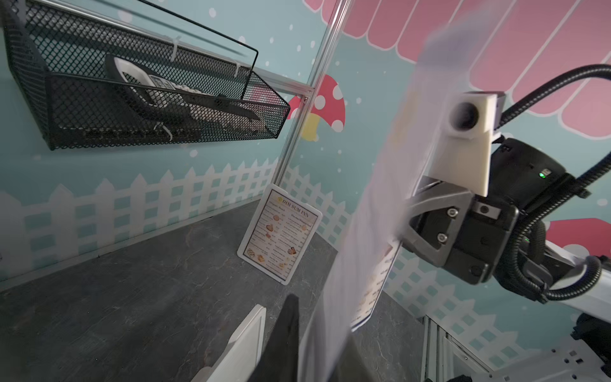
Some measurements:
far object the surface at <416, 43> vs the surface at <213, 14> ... The surface at <416, 43>
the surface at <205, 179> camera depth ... 644 mm
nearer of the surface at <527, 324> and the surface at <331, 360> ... The surface at <331, 360>
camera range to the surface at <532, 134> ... 518 mm
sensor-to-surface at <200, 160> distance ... 595 mm
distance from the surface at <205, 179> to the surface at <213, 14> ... 391 mm
